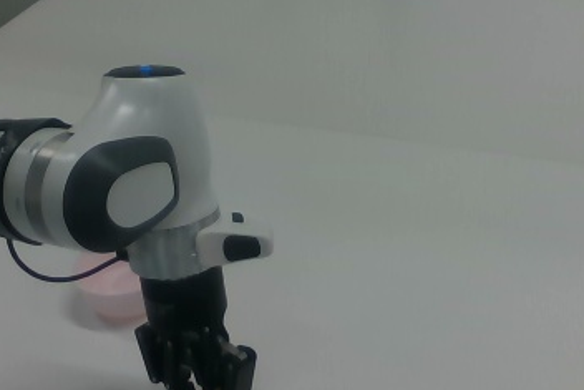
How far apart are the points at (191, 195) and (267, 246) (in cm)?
8.1
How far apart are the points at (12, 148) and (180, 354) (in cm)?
25.9
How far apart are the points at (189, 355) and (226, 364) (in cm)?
3.9
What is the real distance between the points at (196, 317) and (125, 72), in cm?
22.6
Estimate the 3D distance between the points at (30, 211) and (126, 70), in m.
0.141
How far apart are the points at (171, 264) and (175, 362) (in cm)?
12.5
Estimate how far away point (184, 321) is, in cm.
88.2
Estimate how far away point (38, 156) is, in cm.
78.0
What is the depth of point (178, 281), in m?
0.892
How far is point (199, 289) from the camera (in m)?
0.879
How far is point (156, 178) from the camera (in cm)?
79.3
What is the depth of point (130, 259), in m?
0.879
